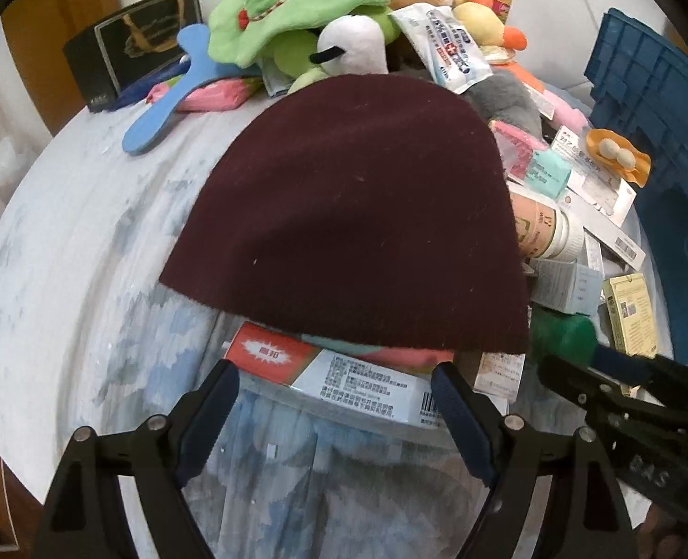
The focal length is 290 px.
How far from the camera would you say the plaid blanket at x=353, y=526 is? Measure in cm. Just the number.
no plaid blanket in this image
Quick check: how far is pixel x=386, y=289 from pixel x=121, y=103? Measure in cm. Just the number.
53.5
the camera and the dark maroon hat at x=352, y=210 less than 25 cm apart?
yep
